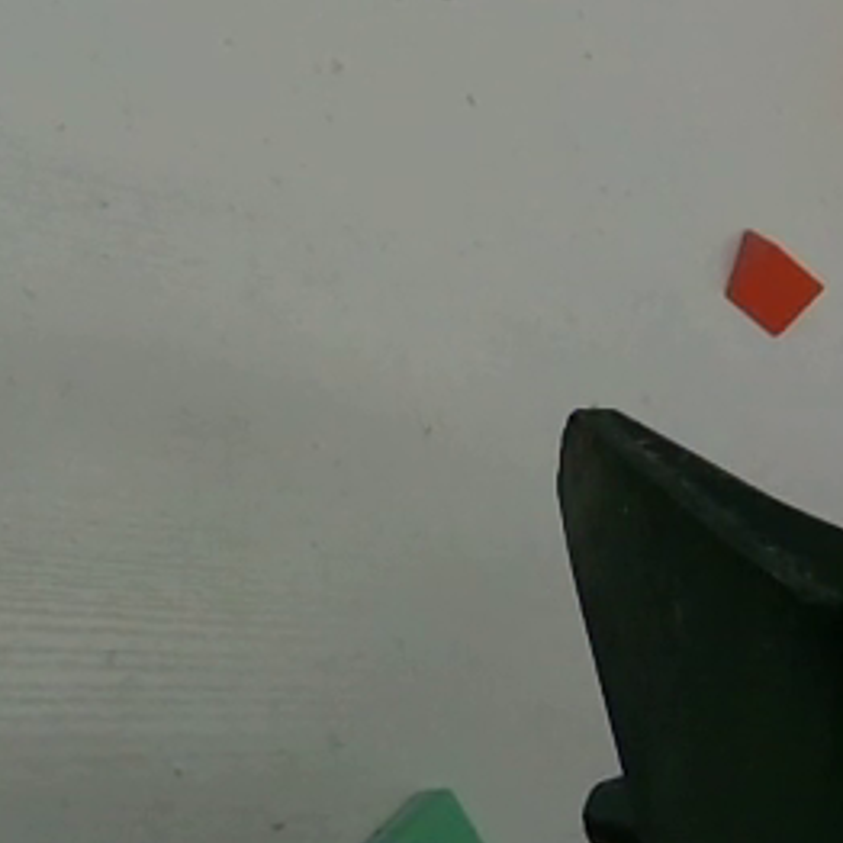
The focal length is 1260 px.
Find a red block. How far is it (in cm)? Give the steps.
Position in the image: (773, 287)
Opposite edges: (739, 259), (799, 312)
Apparent span = √((799 − 739)² + (312 − 259)²) = 80 px
Real span ≈ 3.3 cm
Depth = focal length × real span / apparent span = 1260 × 3.3 / 80 = 52.0 cm
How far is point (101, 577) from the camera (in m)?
0.35
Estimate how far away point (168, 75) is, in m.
0.42
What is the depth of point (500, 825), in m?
0.38
